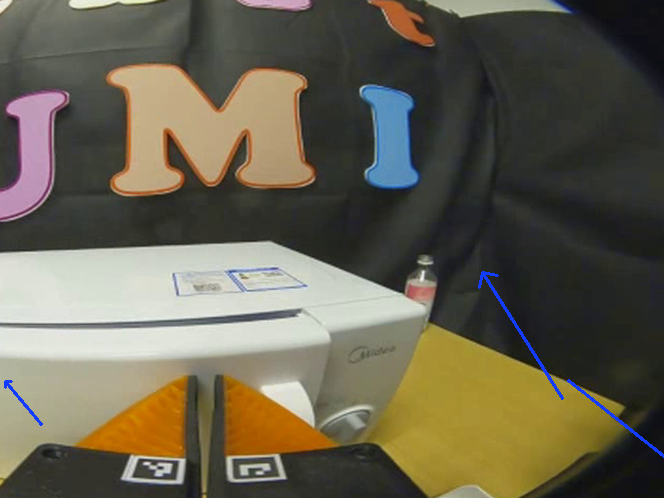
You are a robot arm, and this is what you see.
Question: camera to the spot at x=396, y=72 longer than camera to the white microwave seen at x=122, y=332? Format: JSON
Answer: {"value": true}

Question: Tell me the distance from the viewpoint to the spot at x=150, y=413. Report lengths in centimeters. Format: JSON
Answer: {"value_cm": 9.0}

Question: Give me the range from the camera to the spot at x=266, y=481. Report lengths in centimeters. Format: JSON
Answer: {"value_cm": 6.2}

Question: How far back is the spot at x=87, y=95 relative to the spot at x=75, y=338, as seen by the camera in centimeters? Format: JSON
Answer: {"value_cm": 29.6}

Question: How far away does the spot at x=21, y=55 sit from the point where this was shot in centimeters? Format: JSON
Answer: {"value_cm": 31.6}

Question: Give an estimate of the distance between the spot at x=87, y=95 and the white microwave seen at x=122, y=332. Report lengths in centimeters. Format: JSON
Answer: {"value_cm": 53.9}

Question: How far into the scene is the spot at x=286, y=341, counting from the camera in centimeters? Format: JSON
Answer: {"value_cm": 14.8}

